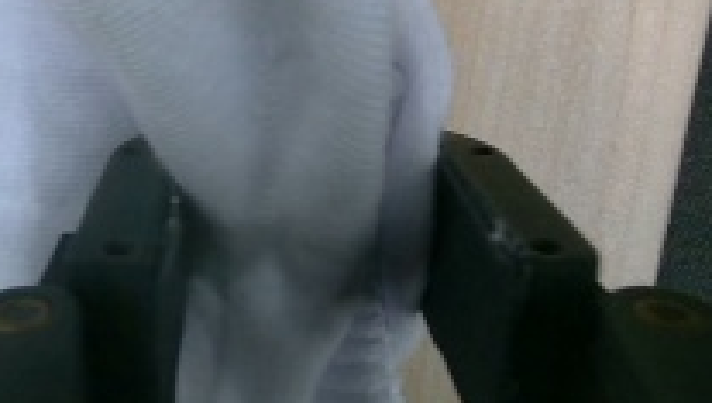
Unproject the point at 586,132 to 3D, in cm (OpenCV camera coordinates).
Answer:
(4.0, -1.3, 14.2)

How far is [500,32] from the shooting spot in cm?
13.5

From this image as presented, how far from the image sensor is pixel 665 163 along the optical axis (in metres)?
0.146

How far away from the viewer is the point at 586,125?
0.142 meters

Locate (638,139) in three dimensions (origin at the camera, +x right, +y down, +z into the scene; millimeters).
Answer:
(50, -12, 144)

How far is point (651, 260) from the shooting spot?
0.150 metres

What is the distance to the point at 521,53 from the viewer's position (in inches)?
5.37

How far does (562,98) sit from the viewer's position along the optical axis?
0.458ft

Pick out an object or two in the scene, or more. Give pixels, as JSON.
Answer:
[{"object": "white ribbed knit sock", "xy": [259, 77]}]

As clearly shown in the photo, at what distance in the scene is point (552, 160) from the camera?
0.142 meters

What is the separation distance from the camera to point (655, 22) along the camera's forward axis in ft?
0.462
